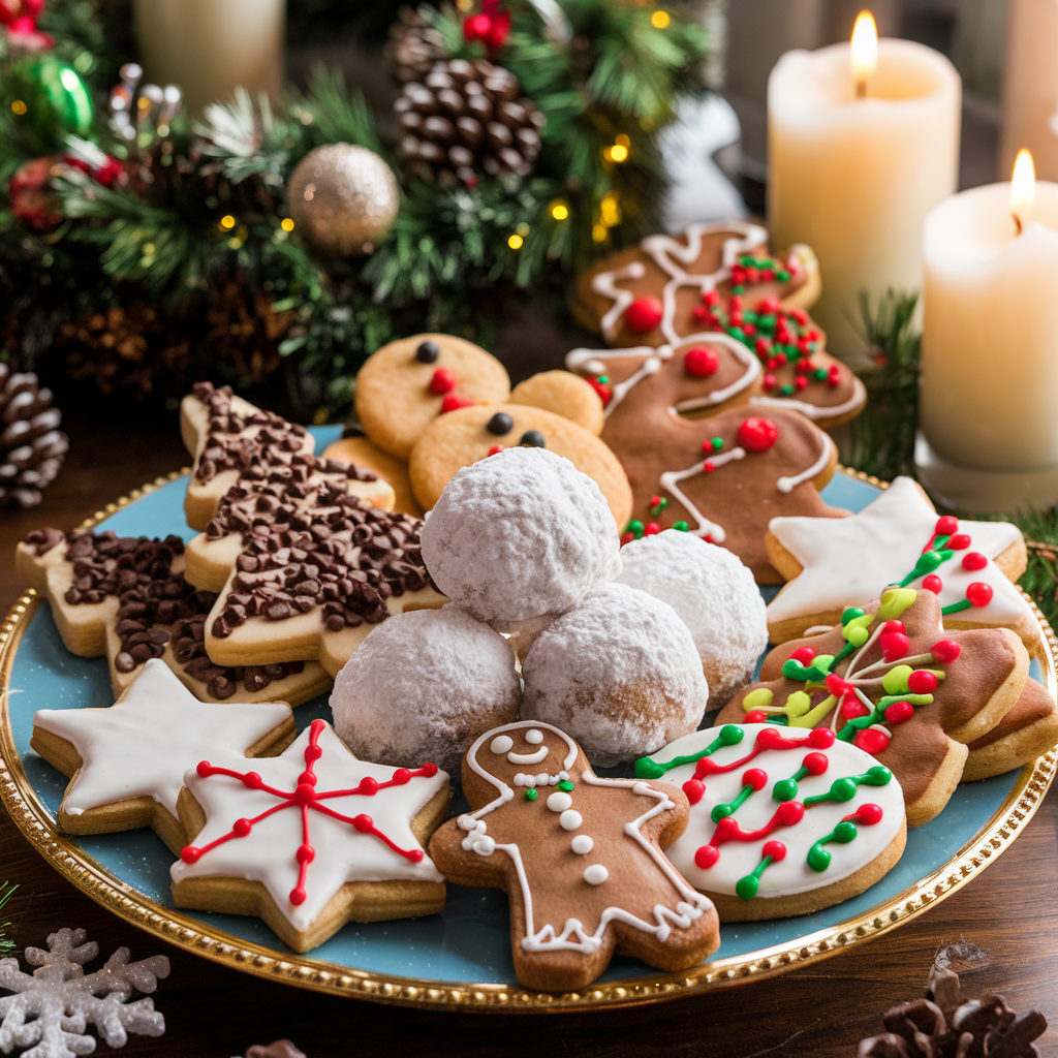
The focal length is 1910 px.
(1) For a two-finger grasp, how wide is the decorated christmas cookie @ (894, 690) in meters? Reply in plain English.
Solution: The decorated christmas cookie @ (894, 690) is approximately 0.076 m in width.
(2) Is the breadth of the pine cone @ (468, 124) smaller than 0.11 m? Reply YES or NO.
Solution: YES
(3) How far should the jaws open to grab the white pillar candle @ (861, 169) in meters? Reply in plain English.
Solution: The true width of the white pillar candle @ (861, 169) is 0.071 m.
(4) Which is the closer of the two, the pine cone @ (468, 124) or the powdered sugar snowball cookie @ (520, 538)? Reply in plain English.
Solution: Between the pine cone @ (468, 124) and the powdered sugar snowball cookie @ (520, 538), the lens is nearest to the powdered sugar snowball cookie.
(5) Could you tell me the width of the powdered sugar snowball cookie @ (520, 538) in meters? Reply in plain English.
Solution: The real-world width of the powdered sugar snowball cookie @ (520, 538) is close to 0.047 m.
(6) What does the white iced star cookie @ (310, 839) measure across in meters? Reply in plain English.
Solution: Edge to edge, the white iced star cookie @ (310, 839) spans 0.060 m.
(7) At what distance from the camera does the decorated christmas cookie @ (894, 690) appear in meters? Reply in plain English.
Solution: Looking through the camera, the decorated christmas cookie @ (894, 690) is about 0.520 m away.
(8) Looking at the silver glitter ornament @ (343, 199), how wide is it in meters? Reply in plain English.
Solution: A grasp on the silver glitter ornament @ (343, 199) requires a jaw opening of about 0.040 m.
